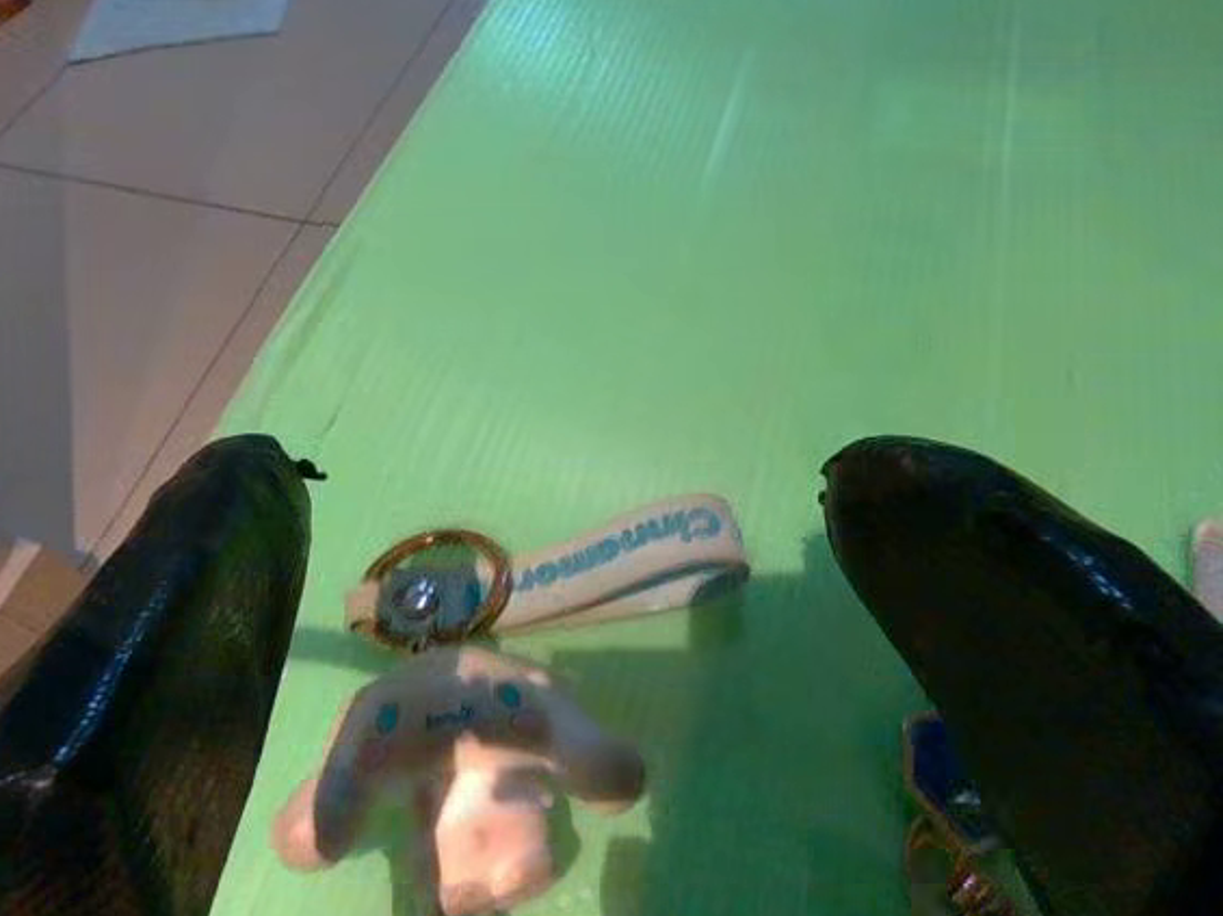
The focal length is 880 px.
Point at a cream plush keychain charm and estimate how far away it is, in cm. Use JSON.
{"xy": [470, 730], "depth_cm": 12.6}
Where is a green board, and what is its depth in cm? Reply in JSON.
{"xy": [754, 193], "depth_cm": 19.5}
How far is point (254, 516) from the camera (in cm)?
8.5
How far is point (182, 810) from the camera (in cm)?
6.8
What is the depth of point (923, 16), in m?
0.226
